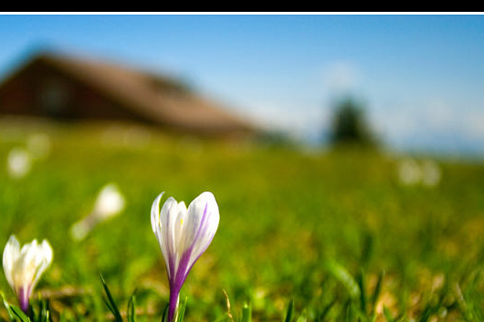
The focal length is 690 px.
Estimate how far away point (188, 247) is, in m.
0.371
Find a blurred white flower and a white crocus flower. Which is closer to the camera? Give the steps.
Blurred white flower: pixel (26, 266), depth: about 41.3 cm
White crocus flower: pixel (181, 248), depth: about 37.3 cm
Compare the depths: 37.3 < 41.3
Closer to the camera: white crocus flower
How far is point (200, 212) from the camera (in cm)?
36.3
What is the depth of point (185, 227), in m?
0.368
